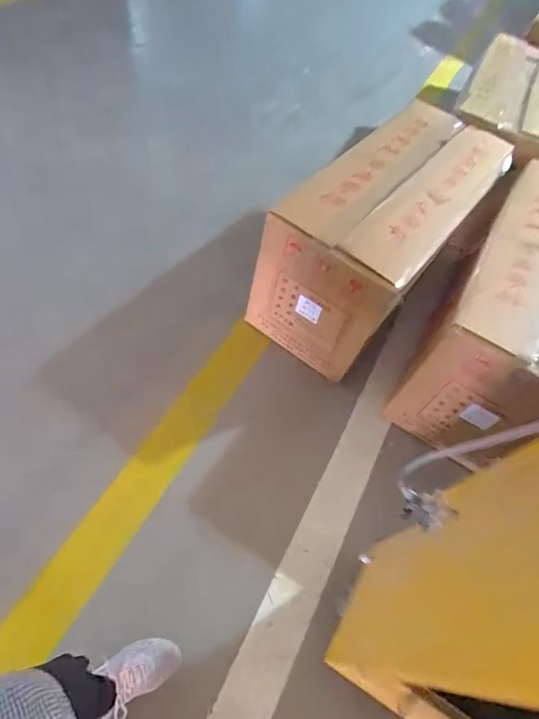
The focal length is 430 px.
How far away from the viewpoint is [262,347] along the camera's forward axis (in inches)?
60.56

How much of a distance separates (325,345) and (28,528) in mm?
1048

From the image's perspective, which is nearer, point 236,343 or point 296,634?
point 296,634

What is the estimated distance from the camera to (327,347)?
1.452 m

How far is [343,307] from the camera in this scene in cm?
129.8

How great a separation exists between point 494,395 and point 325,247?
2.014ft

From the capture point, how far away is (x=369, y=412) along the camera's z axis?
1.480m

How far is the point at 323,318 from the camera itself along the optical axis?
54.15 inches

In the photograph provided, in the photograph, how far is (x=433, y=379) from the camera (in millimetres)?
1239

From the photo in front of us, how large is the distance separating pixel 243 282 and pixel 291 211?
42.7 centimetres

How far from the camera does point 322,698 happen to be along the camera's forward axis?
1.081 metres

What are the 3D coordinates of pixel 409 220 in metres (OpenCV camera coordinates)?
(0.405, -0.404, 1.252)

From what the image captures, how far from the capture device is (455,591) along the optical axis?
0.891m

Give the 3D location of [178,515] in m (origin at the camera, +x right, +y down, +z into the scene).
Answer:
(-0.301, 0.513, 1.421)

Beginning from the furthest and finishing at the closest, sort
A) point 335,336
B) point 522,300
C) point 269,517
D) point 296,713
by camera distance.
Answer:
point 269,517 → point 335,336 → point 522,300 → point 296,713

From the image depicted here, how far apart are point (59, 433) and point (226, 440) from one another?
0.510m

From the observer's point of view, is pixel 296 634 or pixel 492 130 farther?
pixel 492 130

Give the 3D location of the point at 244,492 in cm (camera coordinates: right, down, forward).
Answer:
(-8.8, 47.7, 154.5)

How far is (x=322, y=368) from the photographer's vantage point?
1.542 m

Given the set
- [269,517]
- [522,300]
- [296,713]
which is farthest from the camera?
[269,517]

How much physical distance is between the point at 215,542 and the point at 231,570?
94 mm

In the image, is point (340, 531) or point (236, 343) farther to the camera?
point (236, 343)

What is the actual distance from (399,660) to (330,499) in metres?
0.459
